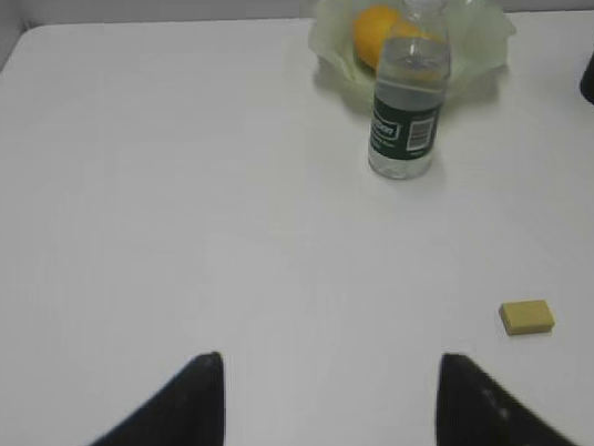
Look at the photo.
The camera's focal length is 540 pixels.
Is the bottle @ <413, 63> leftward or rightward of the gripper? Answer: right
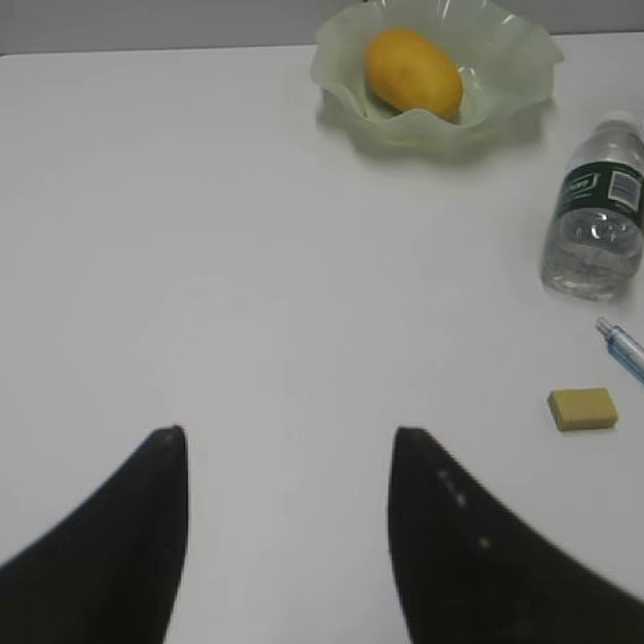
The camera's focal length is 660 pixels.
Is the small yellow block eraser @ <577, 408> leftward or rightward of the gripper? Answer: right
